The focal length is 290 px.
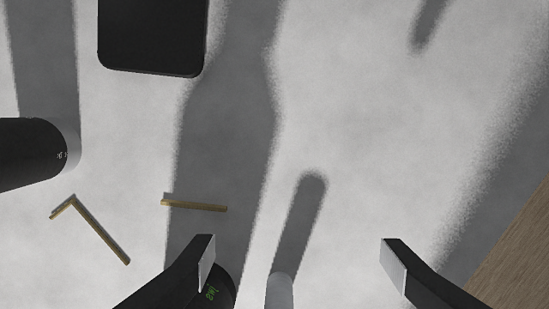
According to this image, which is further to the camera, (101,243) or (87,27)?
(101,243)

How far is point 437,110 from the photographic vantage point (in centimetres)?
20.8

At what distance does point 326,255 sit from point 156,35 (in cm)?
20.6

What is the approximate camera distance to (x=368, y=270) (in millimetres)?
229

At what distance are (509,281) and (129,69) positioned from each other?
1447mm

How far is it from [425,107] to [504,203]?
9.7 centimetres

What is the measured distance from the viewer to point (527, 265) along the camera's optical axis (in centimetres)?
108.1

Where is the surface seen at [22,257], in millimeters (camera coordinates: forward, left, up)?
(237, 208, -86)

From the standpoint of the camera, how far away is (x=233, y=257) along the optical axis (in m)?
0.231

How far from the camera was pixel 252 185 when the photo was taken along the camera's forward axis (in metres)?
0.221

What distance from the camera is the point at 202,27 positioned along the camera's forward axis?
7.77 inches

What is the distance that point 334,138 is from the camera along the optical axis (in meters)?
0.214

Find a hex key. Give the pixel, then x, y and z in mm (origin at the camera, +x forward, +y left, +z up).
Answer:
[92,225], at (227, 145, -56)

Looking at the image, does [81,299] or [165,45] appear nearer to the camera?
[165,45]

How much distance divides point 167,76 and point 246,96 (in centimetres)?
6.0

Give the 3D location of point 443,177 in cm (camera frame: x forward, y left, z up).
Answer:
(21.6, -12.7, -1.7)

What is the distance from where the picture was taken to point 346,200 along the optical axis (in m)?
0.221
